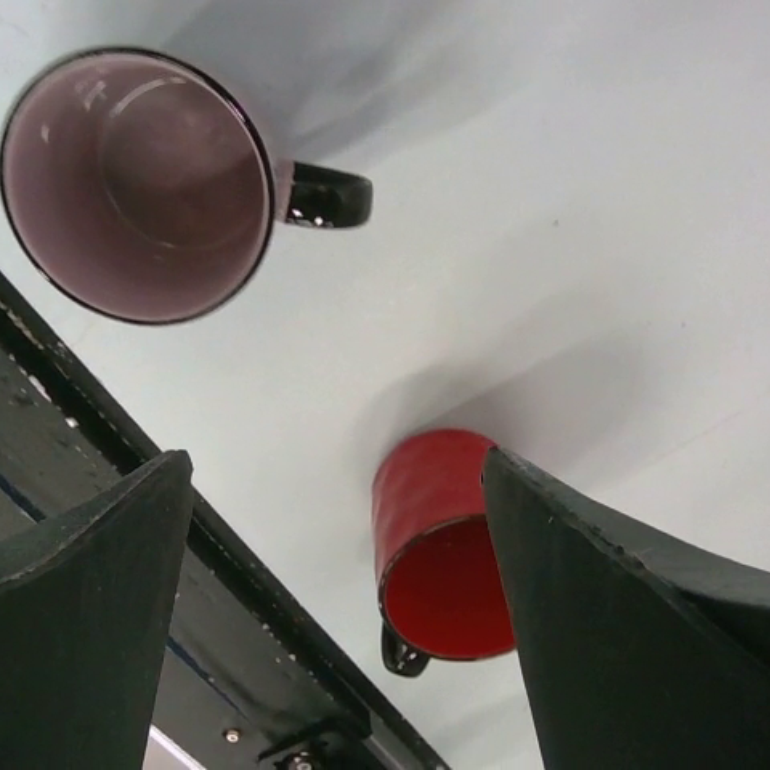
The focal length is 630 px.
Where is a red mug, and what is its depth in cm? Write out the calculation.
Pixel: (441, 594)
Endpoints: (427, 432), (449, 658)
Apparent size = √((449 - 427)² + (658 - 432)²) = 227 px
True size ≈ 11.2 cm
Distance from the camera = focal length · true size / apparent size = 630 · 11.2 / 227 = 31.1 cm
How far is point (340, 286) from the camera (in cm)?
30.7
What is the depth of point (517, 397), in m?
0.34
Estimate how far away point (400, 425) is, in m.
0.34
